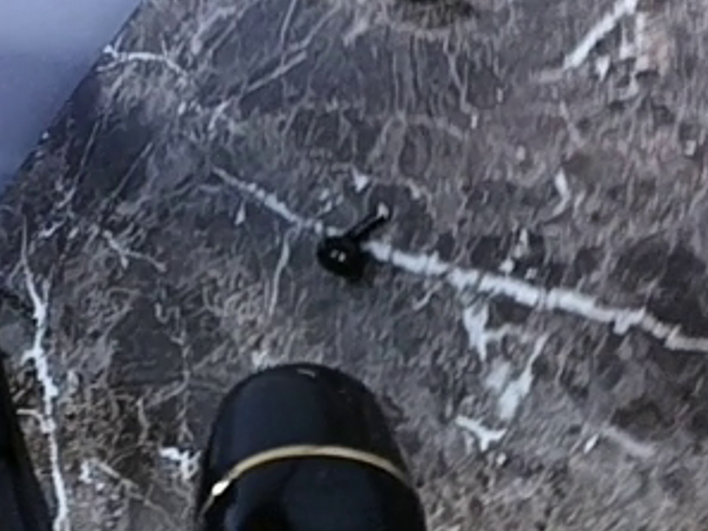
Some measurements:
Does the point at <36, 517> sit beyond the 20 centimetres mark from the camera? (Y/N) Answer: Y
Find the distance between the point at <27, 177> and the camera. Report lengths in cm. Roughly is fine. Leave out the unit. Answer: 59
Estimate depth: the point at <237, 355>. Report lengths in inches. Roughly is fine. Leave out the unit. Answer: 13
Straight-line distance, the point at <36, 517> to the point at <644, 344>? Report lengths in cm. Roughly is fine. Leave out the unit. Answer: 30
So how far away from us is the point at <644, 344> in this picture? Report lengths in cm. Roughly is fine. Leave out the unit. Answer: 22
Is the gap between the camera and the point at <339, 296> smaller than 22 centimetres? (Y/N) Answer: N
